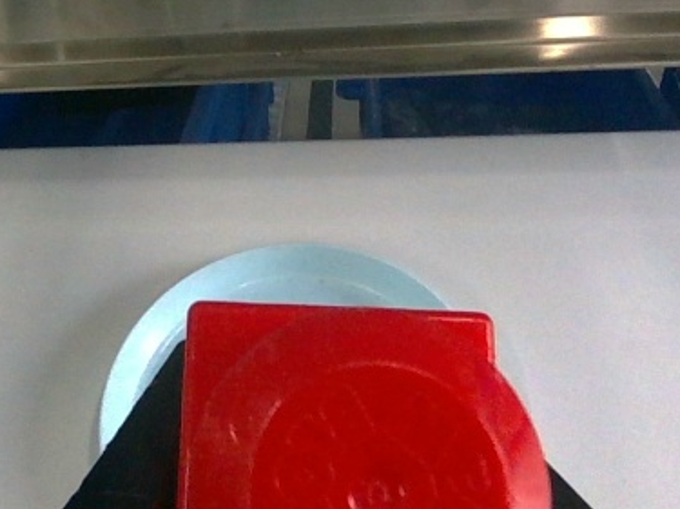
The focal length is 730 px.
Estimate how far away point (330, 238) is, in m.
0.426
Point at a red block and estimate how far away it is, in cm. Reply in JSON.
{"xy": [365, 475], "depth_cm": 6.3}
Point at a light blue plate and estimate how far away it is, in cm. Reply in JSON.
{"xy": [285, 272], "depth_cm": 40.3}
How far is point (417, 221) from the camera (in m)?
0.428
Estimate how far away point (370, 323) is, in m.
0.066
